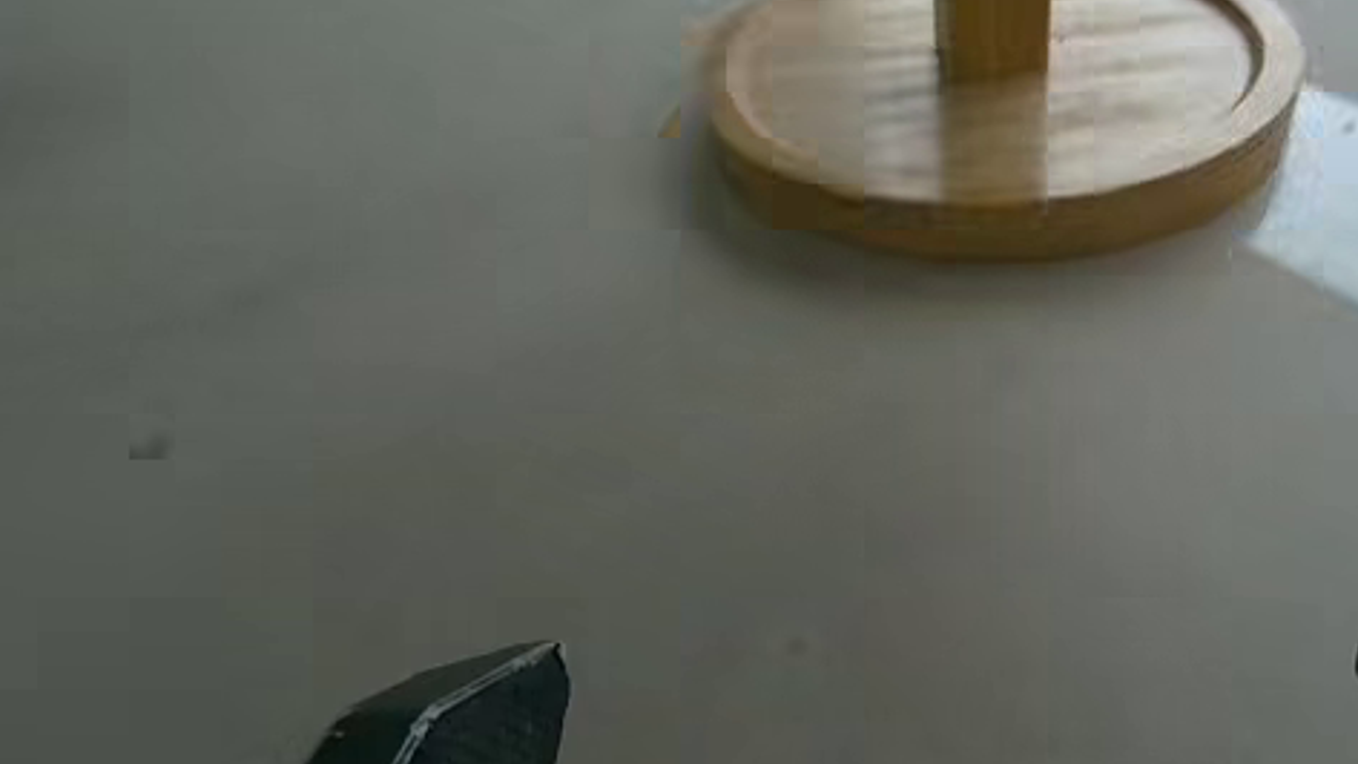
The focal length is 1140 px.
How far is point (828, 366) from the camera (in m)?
0.193
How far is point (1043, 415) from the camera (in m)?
0.180
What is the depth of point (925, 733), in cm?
13.8
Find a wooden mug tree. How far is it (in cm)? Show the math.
Position in the image: (1009, 90)
Edge pixels: (710, 60), (1302, 60)
Size in the image = 1302 - 710 = 592 px
True size ≈ 12.3 cm
Depth = focal length * true size / size in the image = 1140 * 12.3 / 592 = 23.7 cm
